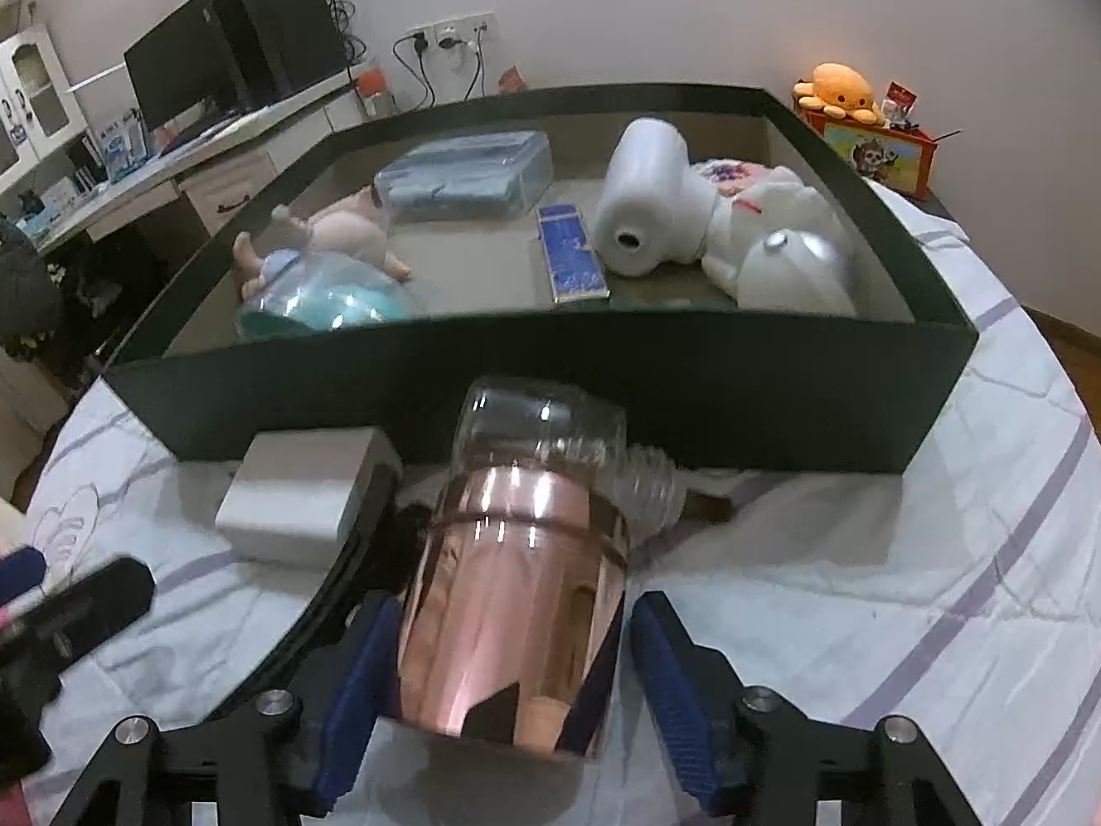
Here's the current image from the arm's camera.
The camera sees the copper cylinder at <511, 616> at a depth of 9 centimetres.
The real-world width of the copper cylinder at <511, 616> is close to 4 centimetres.
